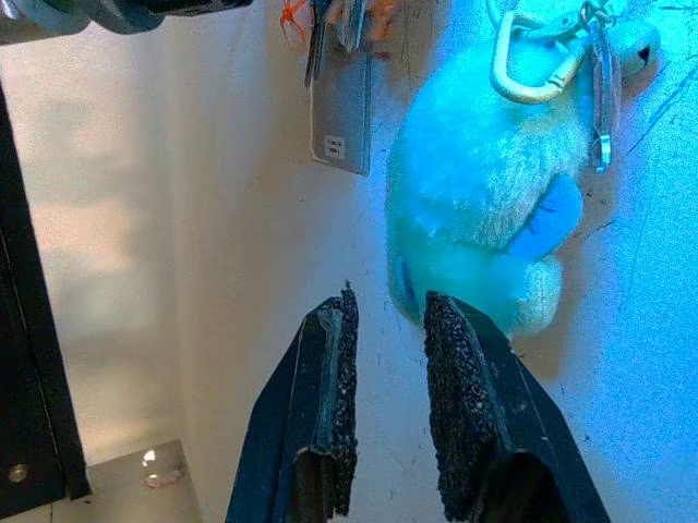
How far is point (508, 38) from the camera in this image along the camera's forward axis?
0.370 ft

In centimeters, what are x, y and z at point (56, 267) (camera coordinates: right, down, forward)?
(-45.5, 2.5, 67.9)

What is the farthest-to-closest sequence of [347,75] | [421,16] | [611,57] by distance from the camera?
[347,75] → [421,16] → [611,57]

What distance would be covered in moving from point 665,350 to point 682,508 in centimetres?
4.3

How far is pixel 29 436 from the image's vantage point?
0.75 m

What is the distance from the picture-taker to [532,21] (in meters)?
0.12

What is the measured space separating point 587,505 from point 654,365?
0.08m

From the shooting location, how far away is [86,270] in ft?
2.28

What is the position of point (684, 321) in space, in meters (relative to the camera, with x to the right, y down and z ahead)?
(0.091, 0.019, 0.116)

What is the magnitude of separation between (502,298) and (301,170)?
0.668 feet

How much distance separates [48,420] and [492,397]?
913mm

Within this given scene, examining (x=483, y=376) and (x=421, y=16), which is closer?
(x=483, y=376)

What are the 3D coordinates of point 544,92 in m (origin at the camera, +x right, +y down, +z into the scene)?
(0.046, -0.037, 0.102)

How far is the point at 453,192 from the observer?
12.7 centimetres

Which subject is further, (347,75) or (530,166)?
(347,75)

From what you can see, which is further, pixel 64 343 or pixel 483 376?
pixel 64 343

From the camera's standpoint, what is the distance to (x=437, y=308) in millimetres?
102

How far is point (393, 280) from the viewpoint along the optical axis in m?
0.16

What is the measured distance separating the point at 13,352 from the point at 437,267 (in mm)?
806

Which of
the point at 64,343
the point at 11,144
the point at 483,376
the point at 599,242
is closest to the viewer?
the point at 483,376

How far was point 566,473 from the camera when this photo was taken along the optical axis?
0.06 meters

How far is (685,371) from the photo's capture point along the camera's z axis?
11.6cm

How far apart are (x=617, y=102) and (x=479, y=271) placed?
5.7cm
